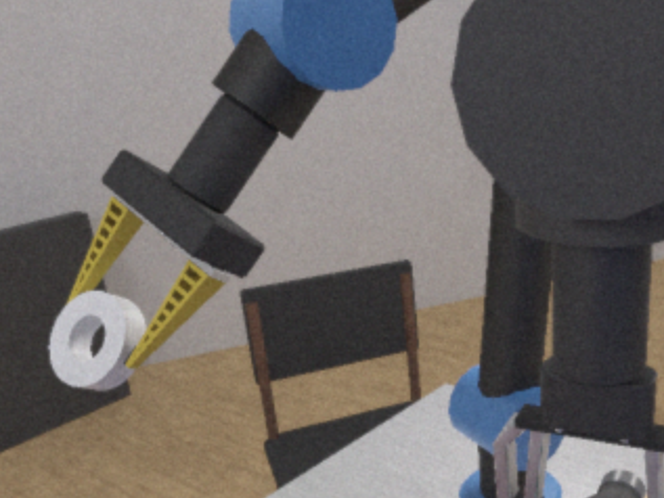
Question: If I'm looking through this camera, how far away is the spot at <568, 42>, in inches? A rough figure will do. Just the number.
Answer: 11

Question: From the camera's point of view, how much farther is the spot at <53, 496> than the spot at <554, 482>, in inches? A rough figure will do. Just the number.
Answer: 76

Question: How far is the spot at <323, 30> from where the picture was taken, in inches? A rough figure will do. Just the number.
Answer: 20

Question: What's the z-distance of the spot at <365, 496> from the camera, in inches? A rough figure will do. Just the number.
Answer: 34

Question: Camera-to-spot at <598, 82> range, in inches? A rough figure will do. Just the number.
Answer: 11

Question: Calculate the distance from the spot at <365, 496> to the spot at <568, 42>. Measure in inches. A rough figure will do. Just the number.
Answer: 27

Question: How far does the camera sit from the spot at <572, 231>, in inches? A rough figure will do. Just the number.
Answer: 13

